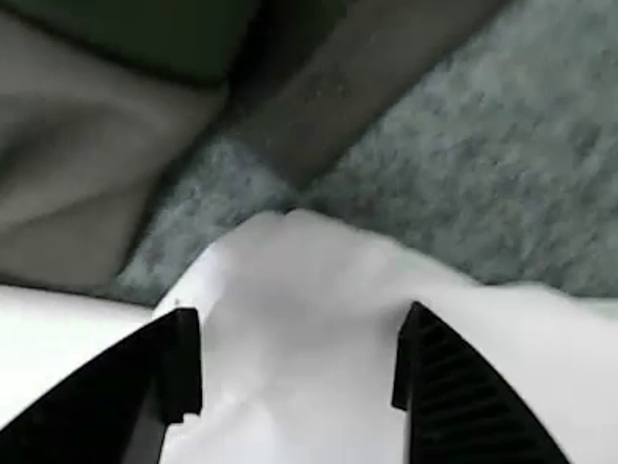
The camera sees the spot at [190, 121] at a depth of 5 in.
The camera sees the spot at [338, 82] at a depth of 5 in.
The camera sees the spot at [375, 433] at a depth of 6 in.
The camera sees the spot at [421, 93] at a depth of 5 in.
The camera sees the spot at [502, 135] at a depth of 6 in.
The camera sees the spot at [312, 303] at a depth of 6 in.
